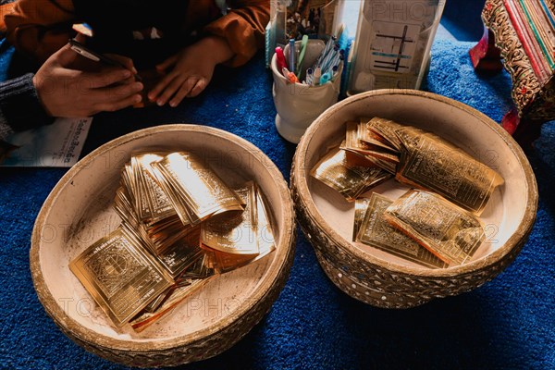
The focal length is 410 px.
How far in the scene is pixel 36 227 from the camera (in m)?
0.58

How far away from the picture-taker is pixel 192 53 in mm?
996

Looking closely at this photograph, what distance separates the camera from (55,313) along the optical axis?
19.9 inches

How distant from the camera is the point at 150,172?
637 millimetres

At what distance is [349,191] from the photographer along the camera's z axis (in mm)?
686

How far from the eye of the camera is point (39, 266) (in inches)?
21.2

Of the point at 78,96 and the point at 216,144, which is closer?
the point at 216,144

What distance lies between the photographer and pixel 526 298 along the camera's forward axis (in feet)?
2.44

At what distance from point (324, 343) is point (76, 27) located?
0.95 m

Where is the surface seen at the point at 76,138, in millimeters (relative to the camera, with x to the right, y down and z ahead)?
(-468, -109, 947)

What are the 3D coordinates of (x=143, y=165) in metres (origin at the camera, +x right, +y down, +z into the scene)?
(-0.21, -0.03, 0.65)

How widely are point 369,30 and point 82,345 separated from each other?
30.4 inches

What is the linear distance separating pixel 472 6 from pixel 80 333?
65.0 inches

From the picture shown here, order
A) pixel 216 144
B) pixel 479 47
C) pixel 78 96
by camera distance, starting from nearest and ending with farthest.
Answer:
1. pixel 216 144
2. pixel 78 96
3. pixel 479 47

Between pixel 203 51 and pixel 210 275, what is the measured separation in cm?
61

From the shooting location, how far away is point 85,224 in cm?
67

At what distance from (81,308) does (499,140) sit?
2.29ft

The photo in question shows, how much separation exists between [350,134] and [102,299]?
0.48 meters

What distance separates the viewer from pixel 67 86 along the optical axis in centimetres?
88

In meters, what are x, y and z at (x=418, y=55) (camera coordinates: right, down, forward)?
(0.31, -0.28, 0.89)

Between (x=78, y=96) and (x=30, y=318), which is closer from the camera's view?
(x=30, y=318)

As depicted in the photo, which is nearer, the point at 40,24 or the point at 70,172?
the point at 70,172

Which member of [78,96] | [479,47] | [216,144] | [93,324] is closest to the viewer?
[93,324]
